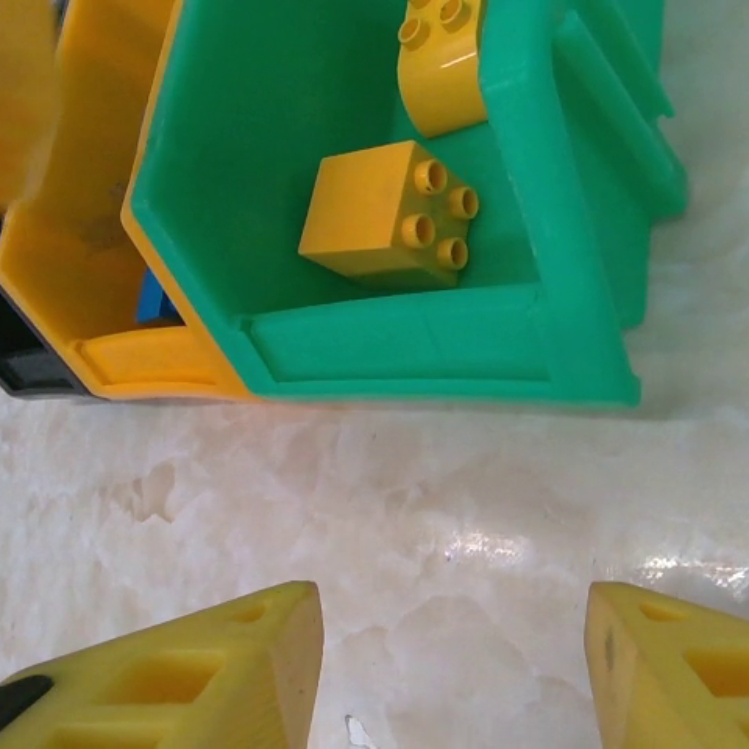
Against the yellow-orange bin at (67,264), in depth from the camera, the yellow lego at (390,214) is closer.
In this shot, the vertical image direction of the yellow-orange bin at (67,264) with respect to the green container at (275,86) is down.
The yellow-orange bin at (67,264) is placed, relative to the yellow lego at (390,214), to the left in this shot.
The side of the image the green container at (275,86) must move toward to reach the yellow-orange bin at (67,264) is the left.
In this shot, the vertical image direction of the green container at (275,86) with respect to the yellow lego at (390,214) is up.
